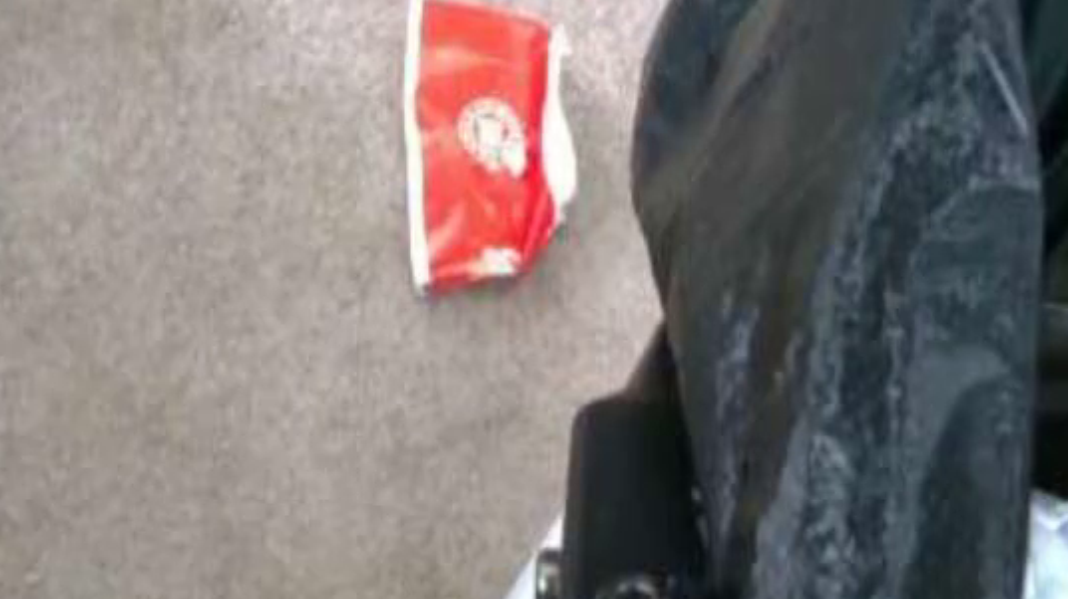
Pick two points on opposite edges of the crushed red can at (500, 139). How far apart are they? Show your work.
Real span ≈ 9.3 cm
Opposite edges: (407, 143), (569, 137)
Apparent span = √((569 − 407)² + (143 − 137)²) = 162 px
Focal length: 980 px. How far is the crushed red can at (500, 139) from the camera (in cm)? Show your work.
Depth = focal length × real span ÷ apparent span = 980 × 9.3 ÷ 162 = 56.3 cm
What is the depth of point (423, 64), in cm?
58.2
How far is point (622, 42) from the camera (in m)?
0.708
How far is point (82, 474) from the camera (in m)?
0.417
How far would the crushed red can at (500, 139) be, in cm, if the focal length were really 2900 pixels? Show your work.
Depth = focal length × real span ÷ apparent span = 2900 × 9.3 ÷ 162 = 166.5 cm
